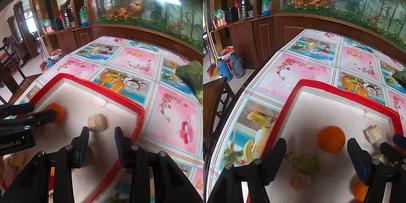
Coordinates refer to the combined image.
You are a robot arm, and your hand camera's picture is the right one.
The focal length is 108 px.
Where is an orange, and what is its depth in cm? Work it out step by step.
Position in the image: (330, 138)
Edge pixels: (316, 139), (345, 139)
Size in pixels = 345 - 316 = 29 px
Real size ≈ 3.6 cm
Distance = focal length · real size / size in pixels = 108 · 3.6 / 29 = 13.4 cm
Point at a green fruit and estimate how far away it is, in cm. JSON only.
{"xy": [307, 164], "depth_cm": 11.2}
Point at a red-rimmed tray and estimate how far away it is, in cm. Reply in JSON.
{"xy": [335, 90], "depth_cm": 16.8}
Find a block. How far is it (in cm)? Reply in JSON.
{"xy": [374, 136], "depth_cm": 14.7}
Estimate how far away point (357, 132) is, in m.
0.16
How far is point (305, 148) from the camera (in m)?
0.14
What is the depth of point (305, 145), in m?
0.14
